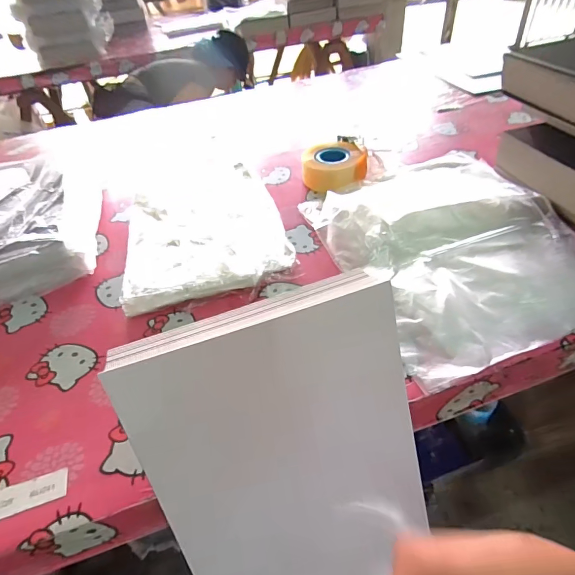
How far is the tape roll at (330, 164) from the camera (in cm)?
79.0
